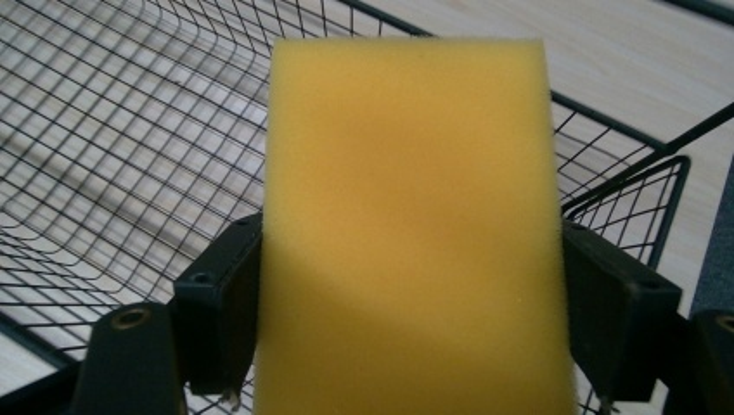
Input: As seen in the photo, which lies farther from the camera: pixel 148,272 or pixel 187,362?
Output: Pixel 148,272 lies farther out.
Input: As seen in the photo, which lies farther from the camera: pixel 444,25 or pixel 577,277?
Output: Pixel 444,25 lies farther out.
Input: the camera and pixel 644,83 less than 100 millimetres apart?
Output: no
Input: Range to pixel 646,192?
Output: Roughly 206 millimetres.
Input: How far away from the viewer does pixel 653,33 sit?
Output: Looks like 236 millimetres.
